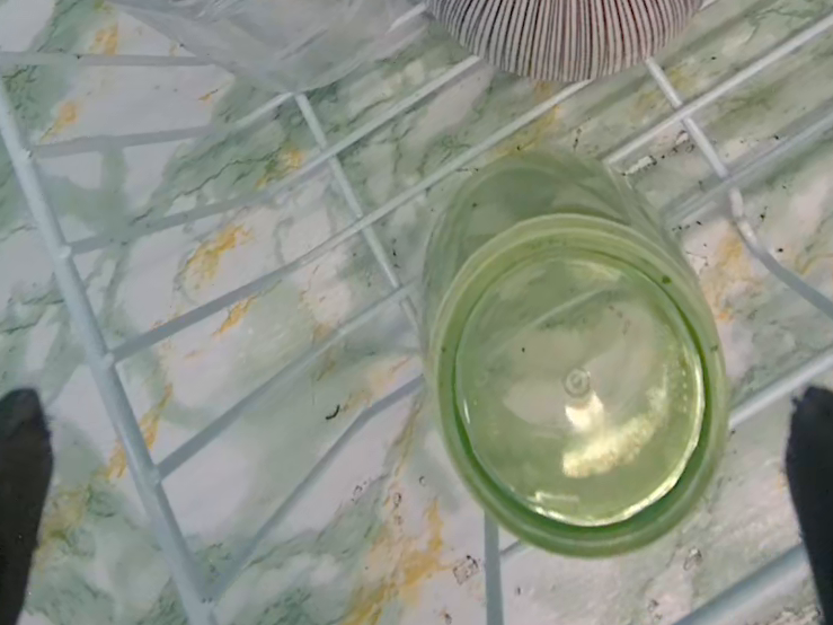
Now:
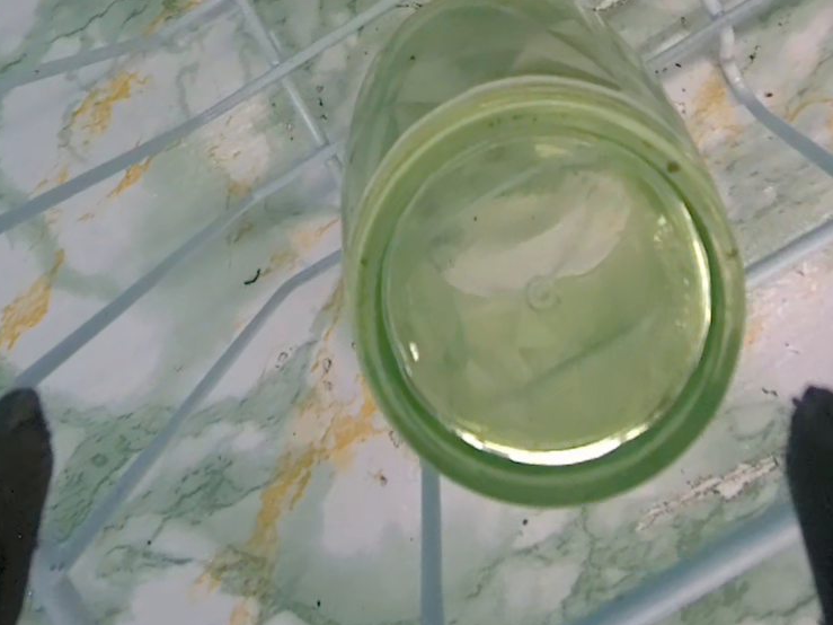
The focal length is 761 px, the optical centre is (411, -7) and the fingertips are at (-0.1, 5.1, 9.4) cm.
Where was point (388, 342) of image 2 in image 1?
[460, 419]
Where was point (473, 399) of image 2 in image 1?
[527, 469]
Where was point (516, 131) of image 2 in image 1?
[551, 253]
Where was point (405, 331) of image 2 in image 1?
[473, 418]
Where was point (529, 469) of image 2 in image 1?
[572, 528]
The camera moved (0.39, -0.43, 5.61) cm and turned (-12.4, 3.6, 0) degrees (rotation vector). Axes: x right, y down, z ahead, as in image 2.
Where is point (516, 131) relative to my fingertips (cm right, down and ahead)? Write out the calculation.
Same point in image 1: (551, 253)
Lens distortion: small, but non-square pixels can throw off triangulation
Depth ≈ 12.1 cm
Right of the camera = (x - centre x) * depth / focal length = (516 - 411) * 12.1 / 761 = 1.7 cm
Down from the camera = (y - centre y) * depth / focal length = (131 - (-7)) * 12.1 / 761 = 2.2 cm
From the fingertips = (right, down, depth) - fingertips = (1.7, 2.2, 12.1) - (-0.1, 5.1, 9.4) = (1.8, -2.9, 2.7) cm
Between the fingers? no
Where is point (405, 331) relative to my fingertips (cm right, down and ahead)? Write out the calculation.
Same point in image 1: (473, 418)
Lens distortion: small, but non-square pixels can throw off triangulation
Depth ≈ 12.0 cm
Right of the camera ≈ -0.1 cm
Down from the camera ≈ 5.0 cm
From the fingertips = (right, down, depth) - fingertips = (-0.1, 5.0, 12.0) - (-0.1, 5.1, 9.4) = (0.0, -0.1, 2.6) cm
Between the fingers? no
